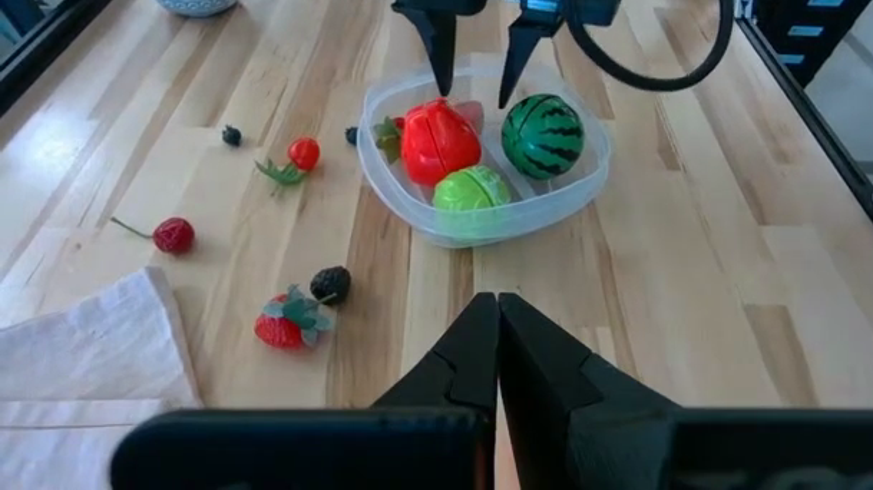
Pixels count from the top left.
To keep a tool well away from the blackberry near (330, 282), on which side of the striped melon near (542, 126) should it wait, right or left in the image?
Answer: right
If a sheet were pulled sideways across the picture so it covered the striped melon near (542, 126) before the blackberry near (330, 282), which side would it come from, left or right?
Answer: right
